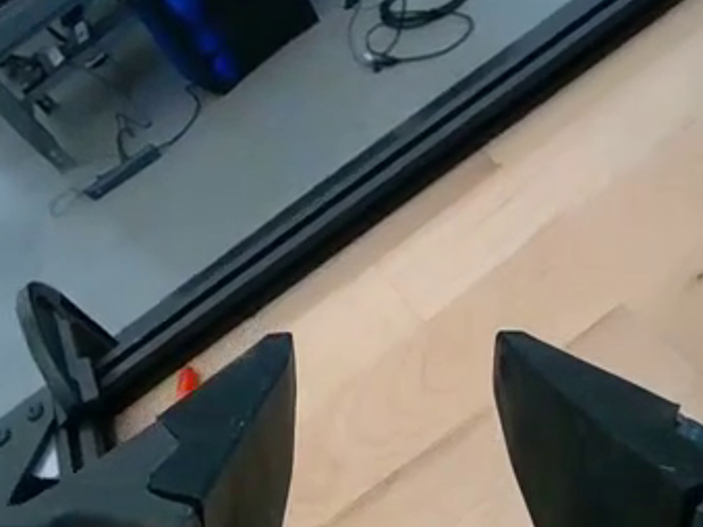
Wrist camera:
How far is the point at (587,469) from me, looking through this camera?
7.6 centimeters.
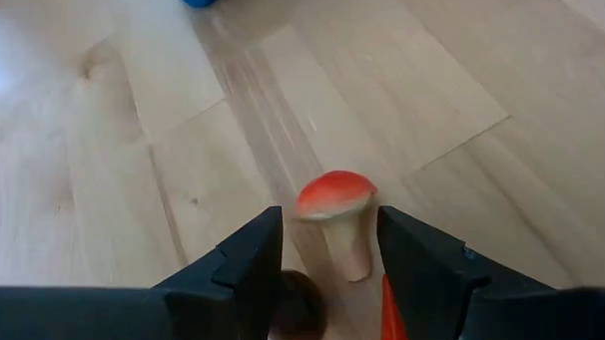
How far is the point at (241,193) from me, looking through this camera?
13.5 centimeters.
